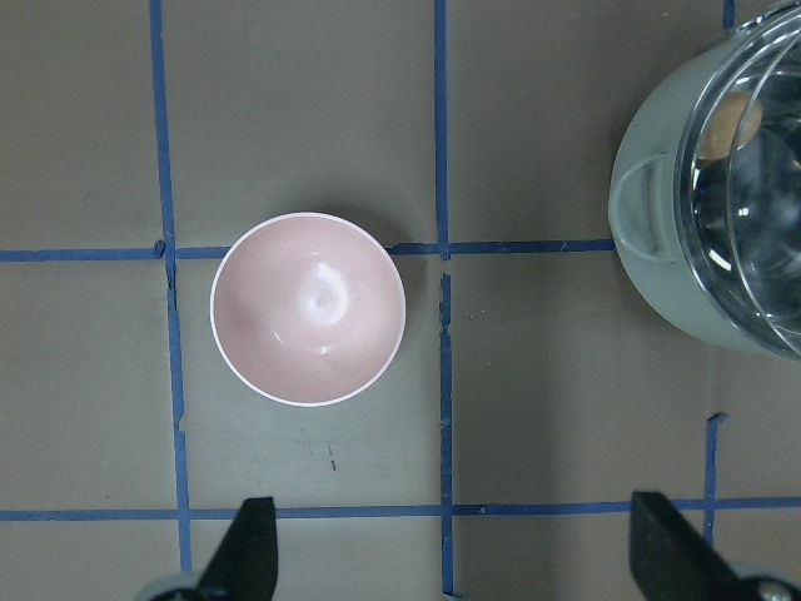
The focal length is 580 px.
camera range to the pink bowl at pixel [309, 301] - 50.2cm.
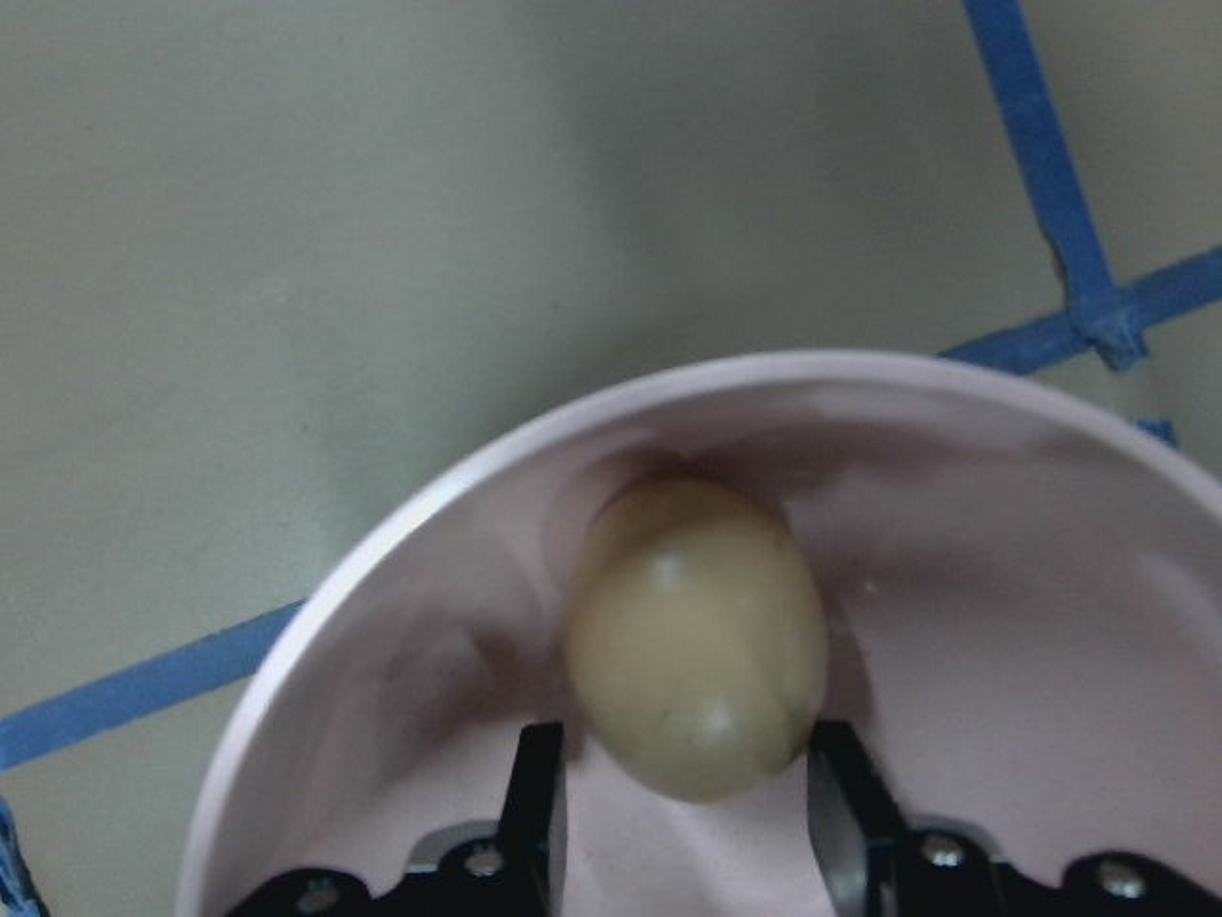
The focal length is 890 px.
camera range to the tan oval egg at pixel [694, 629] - 13.9cm.
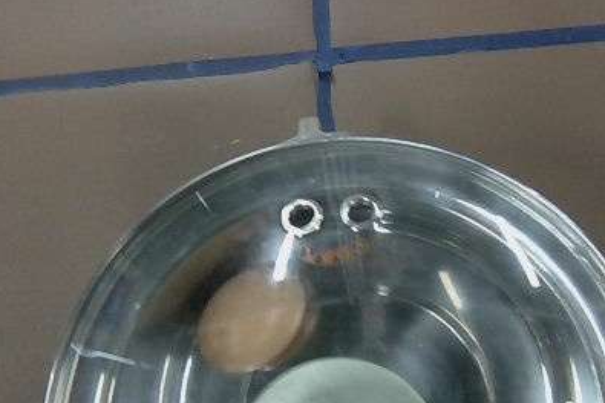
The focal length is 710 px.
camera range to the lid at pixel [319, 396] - 22.4cm.
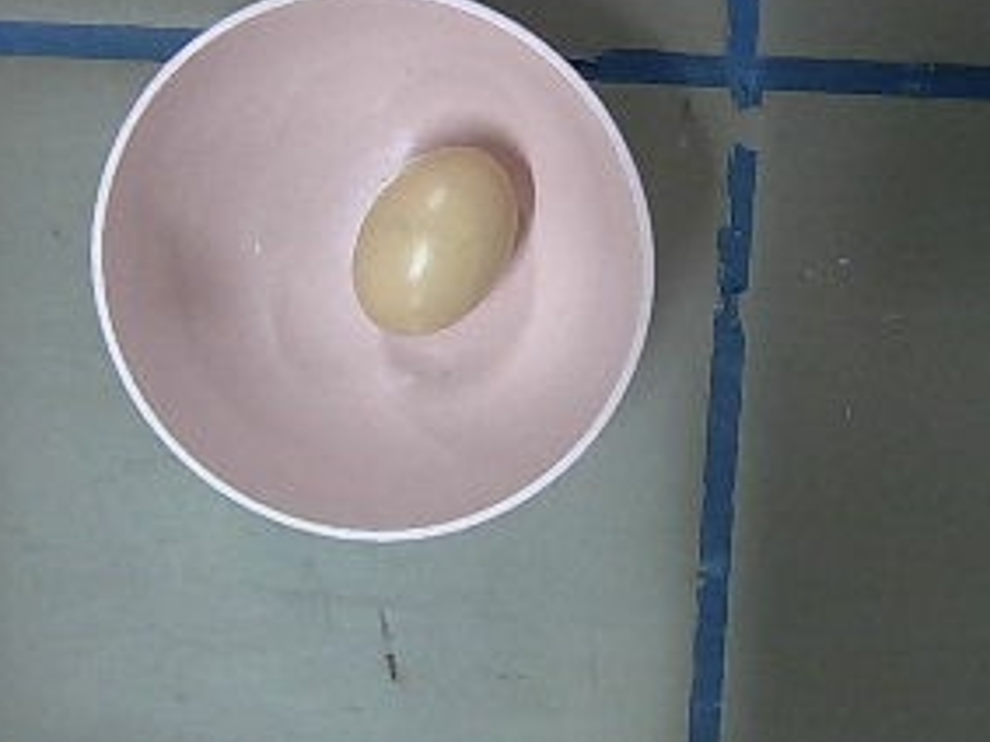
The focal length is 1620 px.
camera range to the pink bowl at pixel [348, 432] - 47.5cm.
